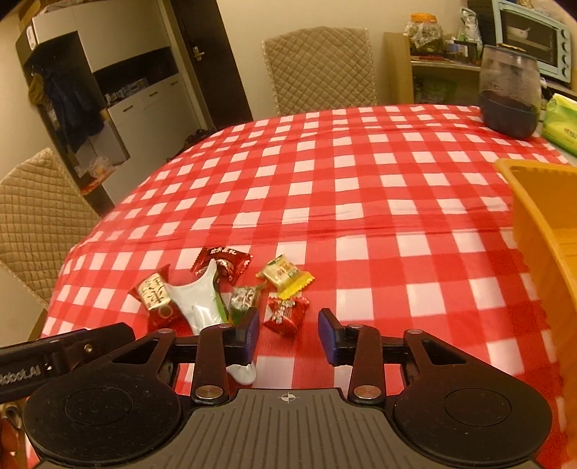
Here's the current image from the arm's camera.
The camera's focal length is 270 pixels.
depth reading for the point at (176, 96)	235 cm
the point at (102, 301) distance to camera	26 cm
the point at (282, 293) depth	21 cm
